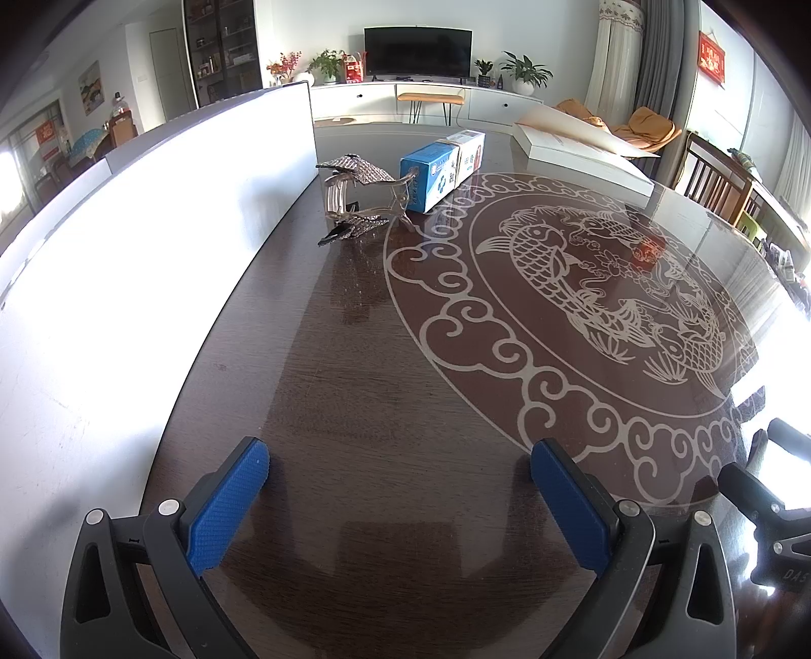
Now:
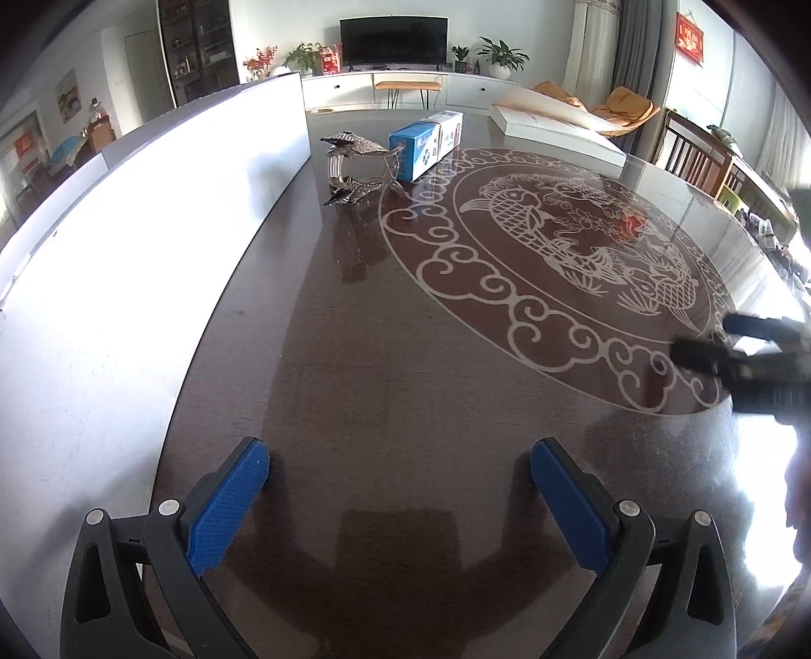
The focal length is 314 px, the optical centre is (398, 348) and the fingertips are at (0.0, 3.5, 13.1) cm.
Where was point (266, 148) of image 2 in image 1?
[265, 168]
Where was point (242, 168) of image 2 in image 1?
[235, 191]
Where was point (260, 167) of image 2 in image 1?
[256, 191]
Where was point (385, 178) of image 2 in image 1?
[393, 209]
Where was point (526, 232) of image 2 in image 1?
[549, 281]
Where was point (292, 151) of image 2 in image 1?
[295, 170]
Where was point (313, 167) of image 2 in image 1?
[320, 187]
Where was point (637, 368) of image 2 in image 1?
[656, 453]
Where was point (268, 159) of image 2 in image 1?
[265, 181]
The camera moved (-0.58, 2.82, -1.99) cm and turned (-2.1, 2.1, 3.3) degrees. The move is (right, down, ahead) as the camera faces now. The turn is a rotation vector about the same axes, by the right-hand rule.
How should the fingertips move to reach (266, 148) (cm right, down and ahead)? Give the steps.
In image 1: (265, 168)
Lens distortion: too large to triangulate
Depth ≈ 18.5 cm
Right of the camera ≈ -9.9 cm
Down from the camera ≈ -15.1 cm
Offset = (right, down, depth) - fingertips = (-9.9, -15.1, 18.5) - (0.0, 3.5, 13.1) = (-9.9, -18.6, 5.4) cm
Between the fingers? no
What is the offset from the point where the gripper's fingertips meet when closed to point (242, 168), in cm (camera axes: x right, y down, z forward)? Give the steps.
In image 1: (235, 191)
Lens distortion: too large to triangulate
Depth ≈ 15.9 cm
Right of the camera ≈ -10.1 cm
Down from the camera ≈ -11.7 cm
Offset = (right, down, depth) - fingertips = (-10.1, -11.7, 15.9) - (0.0, 3.5, 13.1) = (-10.1, -15.2, 2.8) cm
Between the fingers? no
